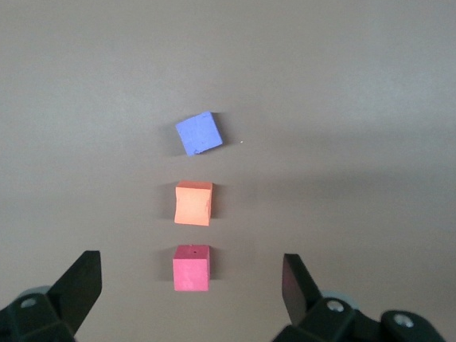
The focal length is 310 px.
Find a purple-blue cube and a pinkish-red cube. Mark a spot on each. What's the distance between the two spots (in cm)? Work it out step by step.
Purple-blue cube: at (198, 132), depth ≈ 50.9 cm
Pinkish-red cube: at (191, 267), depth ≈ 53.4 cm
Difference across the image ≈ 23.2 cm
Depth difference = 53.4 - 50.9 = 2.5 cm
Total distance = sqrt(difference across the image^2 + depth difference^2) = sqrt(23.2^2 + 2.5^2) = 23.3 cm
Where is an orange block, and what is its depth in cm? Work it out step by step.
Position in the image: (194, 203)
Edge pixels: (176, 202), (211, 204)
Size in pixels = sqrt((211 - 176)^2 + (204 - 202)^2) = 35 px
True size ≈ 6.1 cm
Depth = focal length * true size / size in pixels = 310 * 6.1 / 35 = 54.0 cm
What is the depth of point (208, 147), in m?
0.512
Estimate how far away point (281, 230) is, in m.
0.580
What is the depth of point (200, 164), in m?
0.575
